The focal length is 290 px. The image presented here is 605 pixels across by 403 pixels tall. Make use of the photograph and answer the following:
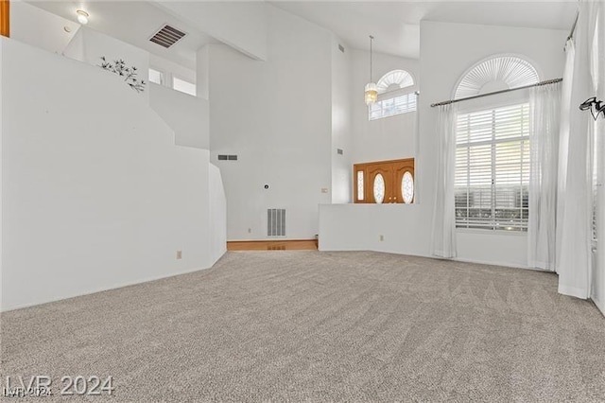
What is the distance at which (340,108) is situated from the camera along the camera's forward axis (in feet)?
27.2

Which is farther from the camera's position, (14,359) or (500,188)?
(500,188)

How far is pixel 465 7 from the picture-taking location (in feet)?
15.2

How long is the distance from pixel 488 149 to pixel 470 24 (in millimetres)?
2222

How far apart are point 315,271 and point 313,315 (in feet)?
5.79

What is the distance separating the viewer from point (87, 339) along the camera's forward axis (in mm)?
2156

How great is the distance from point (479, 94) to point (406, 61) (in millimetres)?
3535

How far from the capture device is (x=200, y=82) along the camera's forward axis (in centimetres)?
808

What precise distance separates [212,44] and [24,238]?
6.76 metres

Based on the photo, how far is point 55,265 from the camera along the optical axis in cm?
304

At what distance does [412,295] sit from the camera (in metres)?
3.20

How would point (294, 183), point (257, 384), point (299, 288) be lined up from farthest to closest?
point (294, 183) → point (299, 288) → point (257, 384)

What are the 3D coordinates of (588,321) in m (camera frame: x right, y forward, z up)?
(2.45, 2.51, -1.03)

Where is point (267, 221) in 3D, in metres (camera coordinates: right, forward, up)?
(-0.95, 7.87, -0.55)

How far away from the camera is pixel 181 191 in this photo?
13.8ft

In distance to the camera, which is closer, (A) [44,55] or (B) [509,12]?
(A) [44,55]

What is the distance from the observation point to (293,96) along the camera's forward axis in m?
7.94

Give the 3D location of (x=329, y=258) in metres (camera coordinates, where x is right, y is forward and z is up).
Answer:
(0.50, 5.39, -1.05)

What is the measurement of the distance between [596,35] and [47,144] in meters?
5.74

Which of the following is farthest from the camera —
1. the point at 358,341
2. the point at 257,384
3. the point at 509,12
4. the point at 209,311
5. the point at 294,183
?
the point at 294,183

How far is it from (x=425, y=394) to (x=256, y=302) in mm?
1824

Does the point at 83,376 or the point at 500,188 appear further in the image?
the point at 500,188

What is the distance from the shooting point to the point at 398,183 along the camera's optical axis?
7.89 meters
